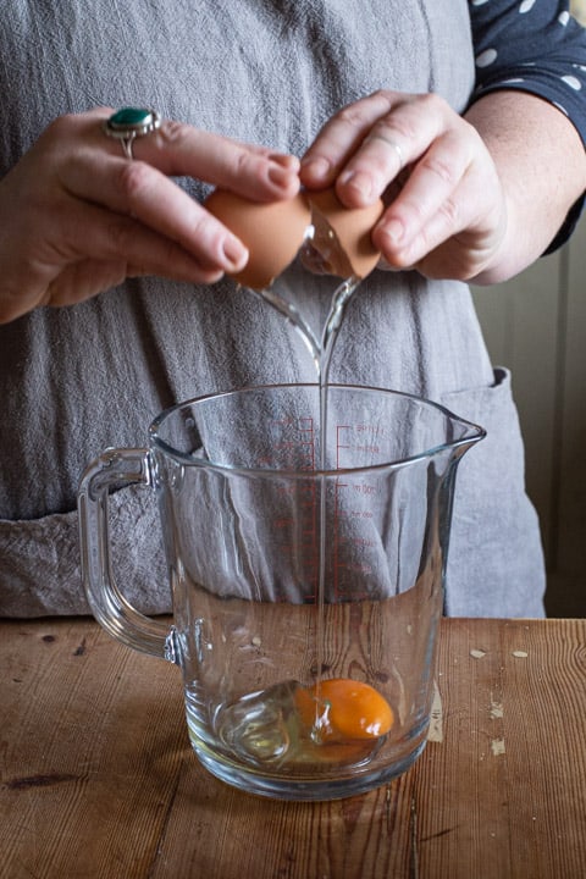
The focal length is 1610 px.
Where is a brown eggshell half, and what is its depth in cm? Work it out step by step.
Location: (263, 232)
Edges: (224, 189), (288, 264)
Apparent span = √((288 - 224)² + (264 - 189)²) = 99 px
Real span ≈ 3.9 cm
Depth = focal length × real span / apparent span = 1610 × 3.9 / 99 = 63.4 cm
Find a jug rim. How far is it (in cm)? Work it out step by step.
Location: (307, 475)
Edges: (148, 434), (485, 431)
Apparent span = √((485 - 148)² + (434 - 431)²) = 337 px
Real span ≈ 13.6 cm
Depth = focal length × real span / apparent span = 1610 × 13.6 / 337 = 65.0 cm
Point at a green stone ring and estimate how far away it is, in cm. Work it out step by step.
Location: (131, 126)
Edges: (105, 133), (159, 116)
Apparent span = √((159 - 105)² + (133 - 116)²) = 57 px
Real span ≈ 2.3 cm
Depth = focal length × real span / apparent span = 1610 × 2.3 / 57 = 65.0 cm
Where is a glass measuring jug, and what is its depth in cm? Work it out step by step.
Location: (292, 575)
Edges: (277, 388), (310, 799)
Apparent span = √((310 - 277)² + (799 - 388)²) = 412 px
Real span ≈ 17.3 cm
Depth = focal length × real span / apparent span = 1610 × 17.3 / 412 = 67.6 cm
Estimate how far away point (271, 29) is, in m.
0.83
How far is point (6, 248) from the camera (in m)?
0.70
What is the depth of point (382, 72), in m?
0.85
